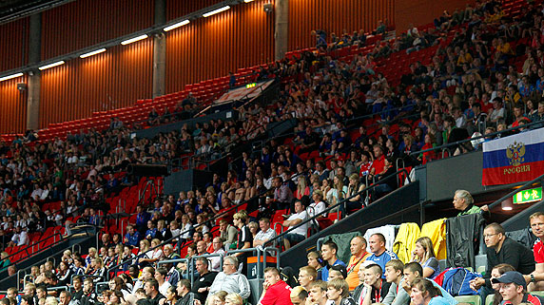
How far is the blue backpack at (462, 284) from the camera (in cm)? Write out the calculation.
Endpoints: (443, 276), (481, 276)
Physical size ≈ 34.5 cm
Apparent size = 481 − 443 = 38 px
Focal length ≈ 790 px
Distance from the camera = focal length × physical size ÷ apparent size = 790 × 34.5 ÷ 38 = 717.2 cm
